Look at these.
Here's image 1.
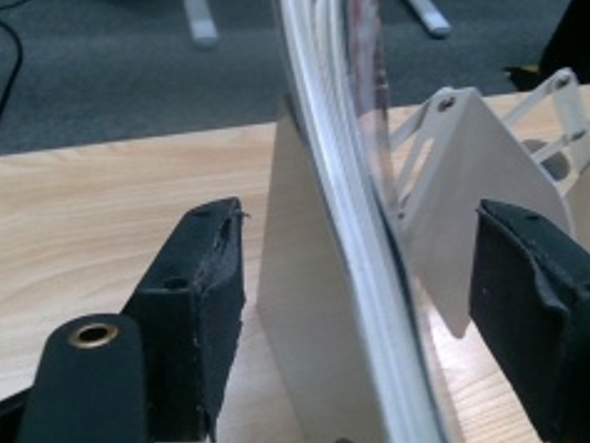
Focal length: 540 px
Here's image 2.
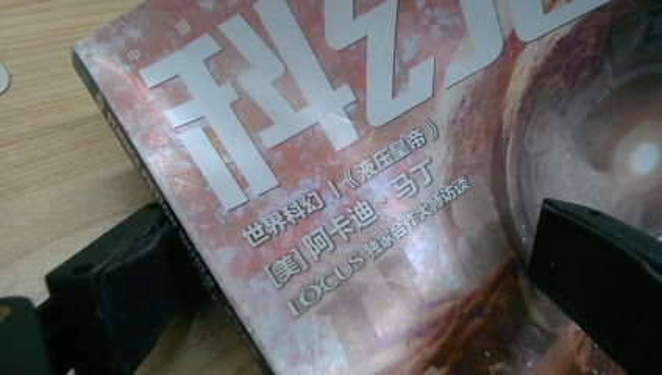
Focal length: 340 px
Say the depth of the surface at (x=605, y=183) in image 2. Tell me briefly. Roughly 0.1 m from the viewpoint.
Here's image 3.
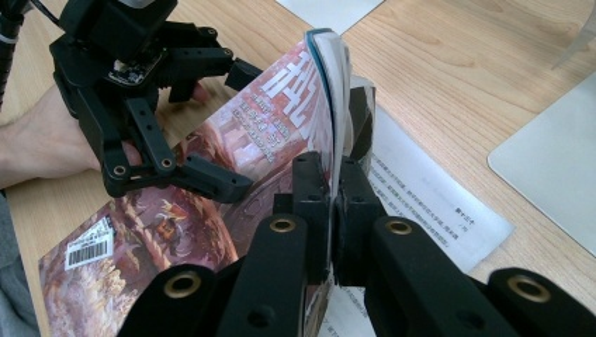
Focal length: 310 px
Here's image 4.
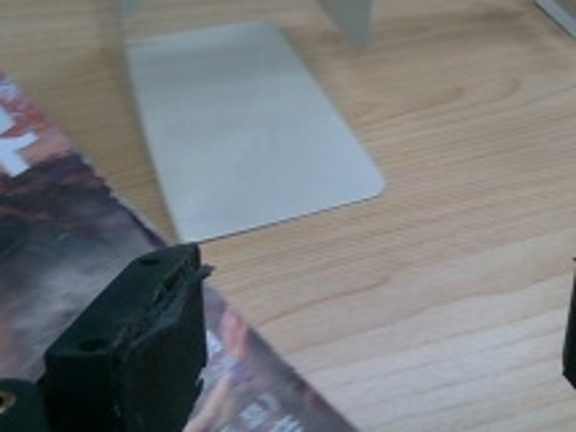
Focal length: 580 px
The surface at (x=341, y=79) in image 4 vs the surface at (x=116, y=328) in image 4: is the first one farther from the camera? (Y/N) Y
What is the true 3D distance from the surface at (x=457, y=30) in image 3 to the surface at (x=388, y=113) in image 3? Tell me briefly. 0.1 m
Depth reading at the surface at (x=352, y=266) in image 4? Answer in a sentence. I'd say 0.2 m.
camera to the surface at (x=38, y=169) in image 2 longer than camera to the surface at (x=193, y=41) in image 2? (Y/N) Y
